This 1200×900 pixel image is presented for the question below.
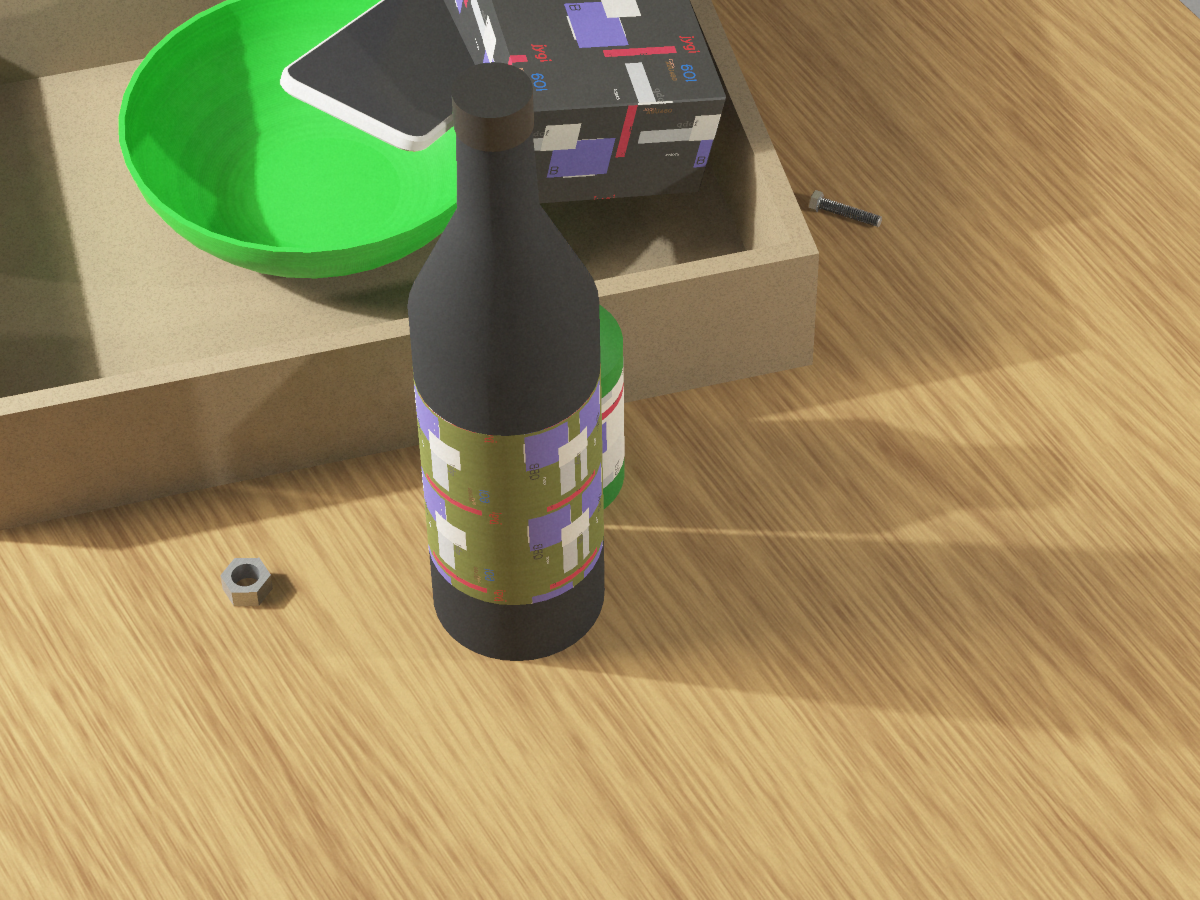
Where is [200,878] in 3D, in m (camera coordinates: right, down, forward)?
(-0.164, 0.176, 1.268)

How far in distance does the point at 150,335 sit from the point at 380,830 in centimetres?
30.3

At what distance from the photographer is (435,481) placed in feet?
4.17

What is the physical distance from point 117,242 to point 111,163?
2.19 inches

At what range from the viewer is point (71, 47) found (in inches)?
61.77

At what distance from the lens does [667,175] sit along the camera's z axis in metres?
1.45

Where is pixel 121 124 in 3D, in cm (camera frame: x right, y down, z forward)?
(-22.8, -15.5, 147.1)

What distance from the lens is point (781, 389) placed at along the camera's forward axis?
143.8cm

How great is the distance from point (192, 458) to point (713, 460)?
0.24 metres

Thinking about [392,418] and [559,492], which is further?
[392,418]

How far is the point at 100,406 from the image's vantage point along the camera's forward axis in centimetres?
134.6

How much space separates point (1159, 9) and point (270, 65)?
462mm

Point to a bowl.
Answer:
(274, 149)

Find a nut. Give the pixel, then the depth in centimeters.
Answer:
(243, 572), 136.6 centimeters

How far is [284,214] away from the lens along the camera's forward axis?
1507mm

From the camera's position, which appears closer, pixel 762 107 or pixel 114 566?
pixel 114 566

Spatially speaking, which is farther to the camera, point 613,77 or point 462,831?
point 613,77

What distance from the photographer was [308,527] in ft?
4.55

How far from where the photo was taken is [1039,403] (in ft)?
4.69
